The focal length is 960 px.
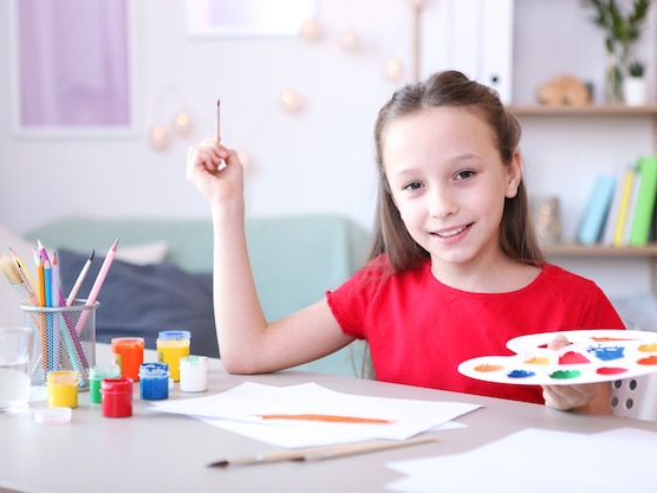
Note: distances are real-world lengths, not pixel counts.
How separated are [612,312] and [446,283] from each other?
25 cm

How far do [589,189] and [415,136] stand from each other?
1979 mm

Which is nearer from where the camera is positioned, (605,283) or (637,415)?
(637,415)

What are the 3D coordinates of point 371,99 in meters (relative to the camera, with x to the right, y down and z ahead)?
(0.14, -0.48, 3.15)

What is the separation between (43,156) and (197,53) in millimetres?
687

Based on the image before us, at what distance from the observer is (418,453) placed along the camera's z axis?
37.4 inches

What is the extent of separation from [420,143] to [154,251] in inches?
70.5

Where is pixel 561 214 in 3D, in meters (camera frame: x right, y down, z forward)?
(0.79, -0.11, 3.22)

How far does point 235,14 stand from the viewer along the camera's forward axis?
3.21 meters

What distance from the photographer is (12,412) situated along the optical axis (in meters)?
1.14

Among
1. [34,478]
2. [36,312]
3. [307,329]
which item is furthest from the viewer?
[307,329]

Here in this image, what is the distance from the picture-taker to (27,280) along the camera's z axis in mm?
1254

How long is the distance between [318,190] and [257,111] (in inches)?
13.4

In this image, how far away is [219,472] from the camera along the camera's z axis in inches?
35.0

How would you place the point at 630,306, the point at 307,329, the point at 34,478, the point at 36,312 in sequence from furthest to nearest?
the point at 630,306 → the point at 307,329 → the point at 36,312 → the point at 34,478

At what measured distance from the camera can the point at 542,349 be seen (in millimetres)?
1138

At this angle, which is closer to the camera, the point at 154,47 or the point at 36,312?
the point at 36,312

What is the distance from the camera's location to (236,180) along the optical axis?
1.44 metres

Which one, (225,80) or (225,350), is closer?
(225,350)

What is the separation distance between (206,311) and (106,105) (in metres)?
1.05

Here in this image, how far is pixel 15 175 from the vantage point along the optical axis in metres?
3.47

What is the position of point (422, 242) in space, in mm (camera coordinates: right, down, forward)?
(138, -5, 1403)

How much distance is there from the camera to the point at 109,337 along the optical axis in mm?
2543
